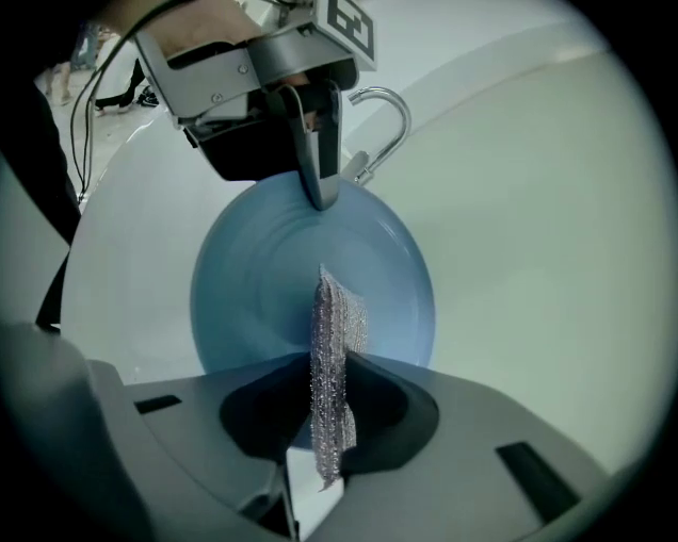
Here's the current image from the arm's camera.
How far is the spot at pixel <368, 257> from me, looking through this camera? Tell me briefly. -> About 179mm.
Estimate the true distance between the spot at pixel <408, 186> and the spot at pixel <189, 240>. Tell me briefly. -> Roughly 611mm in a straight line.
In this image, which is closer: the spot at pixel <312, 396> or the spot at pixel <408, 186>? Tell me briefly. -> The spot at pixel <312, 396> is closer to the camera.
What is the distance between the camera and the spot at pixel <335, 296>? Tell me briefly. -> Looks like 105mm.
